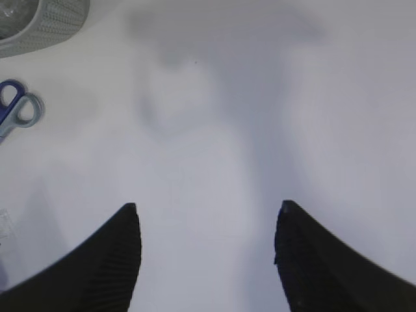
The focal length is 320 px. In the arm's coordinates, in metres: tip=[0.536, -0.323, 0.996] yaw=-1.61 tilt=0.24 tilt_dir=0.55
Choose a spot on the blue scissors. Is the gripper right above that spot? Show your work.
Blue scissors: pixel (16, 110)
Where the gripper would land: (229, 123)
Gap right in the image: about -0.218 m
Gap up in the image: about 0.009 m
Image right, in the arm's axes = (cos(yaw), sin(yaw)) = (cos(-1.61), sin(-1.61)) = (-0.039, -0.999)
Image up, in the arm's axes = (-sin(yaw), cos(yaw)) = (0.999, -0.039)
Move = gap right * image right + gap up * image up = -0.218 * (-0.039, -0.999) + 0.009 * (0.999, -0.039) = (0.017, 0.217) m
Target = tip + move = (0.536, -0.323) + (0.017, 0.217) = (0.553, -0.106) m
Distance to move = sqrt(0.017^2 + 0.217^2) = 0.218 m
Lined up (within 0.02 m)? 0.218 >= 0.02, so no
